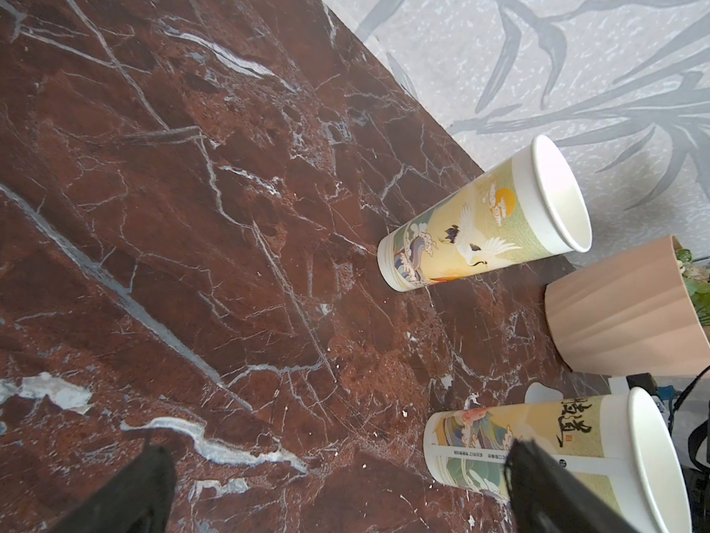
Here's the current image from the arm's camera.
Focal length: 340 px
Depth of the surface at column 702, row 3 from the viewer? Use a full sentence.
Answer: The z-distance from the camera to the surface at column 702, row 3 is 42.2 centimetres.
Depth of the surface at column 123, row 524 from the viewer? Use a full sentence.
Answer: The z-distance from the camera to the surface at column 123, row 524 is 7.2 centimetres.
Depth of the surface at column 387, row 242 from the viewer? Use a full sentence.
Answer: The z-distance from the camera to the surface at column 387, row 242 is 36.3 centimetres.
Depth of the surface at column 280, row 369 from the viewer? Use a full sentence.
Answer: The z-distance from the camera to the surface at column 280, row 369 is 25.7 centimetres.
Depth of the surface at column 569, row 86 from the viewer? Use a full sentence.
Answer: The z-distance from the camera to the surface at column 569, row 86 is 51.6 centimetres.
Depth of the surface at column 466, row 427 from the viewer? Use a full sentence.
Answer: The z-distance from the camera to the surface at column 466, row 427 is 31.0 centimetres.
